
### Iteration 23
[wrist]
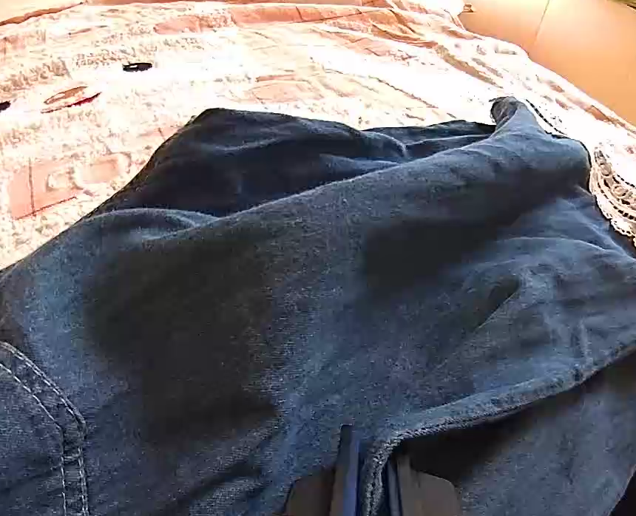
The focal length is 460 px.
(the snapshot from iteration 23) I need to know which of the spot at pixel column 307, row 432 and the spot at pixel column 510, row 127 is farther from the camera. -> the spot at pixel column 510, row 127

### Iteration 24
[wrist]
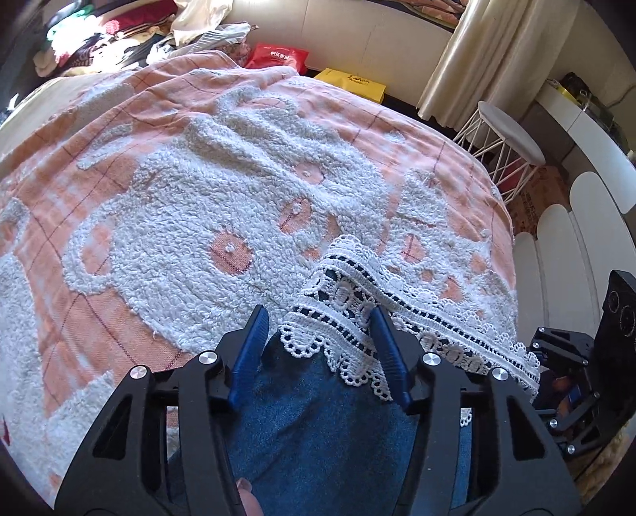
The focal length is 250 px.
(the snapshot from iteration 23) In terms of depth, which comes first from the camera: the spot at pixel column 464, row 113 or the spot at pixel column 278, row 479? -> the spot at pixel column 278, row 479
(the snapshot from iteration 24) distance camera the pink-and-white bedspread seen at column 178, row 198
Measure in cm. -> approximately 13.8 cm
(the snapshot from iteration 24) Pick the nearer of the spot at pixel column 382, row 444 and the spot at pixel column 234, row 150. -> the spot at pixel column 382, row 444
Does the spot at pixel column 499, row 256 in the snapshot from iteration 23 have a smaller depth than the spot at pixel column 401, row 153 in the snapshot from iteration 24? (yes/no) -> yes
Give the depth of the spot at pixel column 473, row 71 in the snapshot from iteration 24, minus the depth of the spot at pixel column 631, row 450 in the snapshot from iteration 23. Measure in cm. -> 60.0 cm
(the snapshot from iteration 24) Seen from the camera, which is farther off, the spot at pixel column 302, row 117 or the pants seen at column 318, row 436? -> the spot at pixel column 302, row 117
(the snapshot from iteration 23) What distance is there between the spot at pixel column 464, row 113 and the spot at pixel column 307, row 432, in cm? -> approximately 27.3 cm
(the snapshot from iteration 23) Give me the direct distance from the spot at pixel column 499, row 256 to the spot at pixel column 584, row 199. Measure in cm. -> approximately 10.0 cm
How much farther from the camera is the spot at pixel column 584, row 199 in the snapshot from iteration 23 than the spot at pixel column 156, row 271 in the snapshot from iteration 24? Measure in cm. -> 11.2 cm
